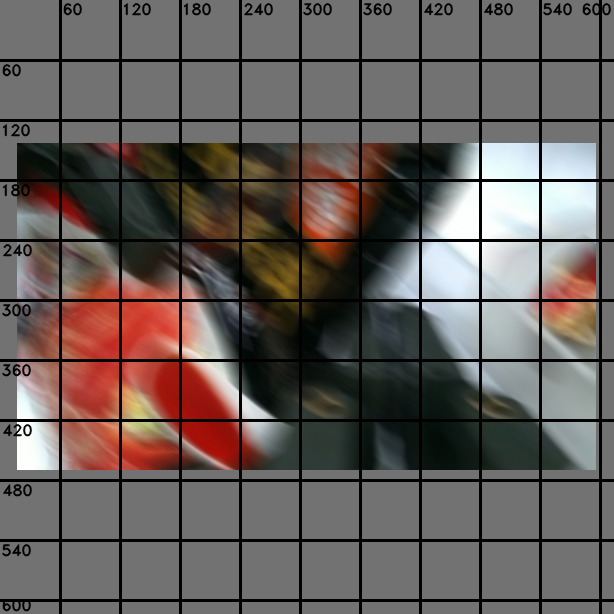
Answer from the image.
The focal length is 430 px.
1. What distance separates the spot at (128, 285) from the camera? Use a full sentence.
The z-distance from the camera to the spot at (128, 285) is 15.7 cm.
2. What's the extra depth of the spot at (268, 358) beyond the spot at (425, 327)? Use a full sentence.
From the camera, the spot at (268, 358) is more distant than the spot at (425, 327) by 4.3 cm.
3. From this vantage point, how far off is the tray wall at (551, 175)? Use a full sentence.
From where the picture was taken, the tray wall at (551, 175) is about 27.8 cm away.
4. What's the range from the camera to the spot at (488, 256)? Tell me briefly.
The depth of the spot at (488, 256) is 27.6 cm.
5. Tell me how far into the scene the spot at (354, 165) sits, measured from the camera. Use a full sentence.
Seen from the camera, the spot at (354, 165) lies at a depth of 8.2 cm.
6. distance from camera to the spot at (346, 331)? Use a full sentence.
The picture puts the spot at (346, 331) at a depth of 9.3 cm.
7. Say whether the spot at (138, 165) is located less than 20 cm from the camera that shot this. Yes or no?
yes
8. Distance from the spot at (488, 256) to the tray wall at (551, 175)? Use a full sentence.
From the tray wall at (551, 175) to the spot at (488, 256) it is 7.2 cm.
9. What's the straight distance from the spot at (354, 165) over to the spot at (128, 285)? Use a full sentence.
In the real scene, the spot at (354, 165) and the spot at (128, 285) are separated by 10.7 cm, point to point.
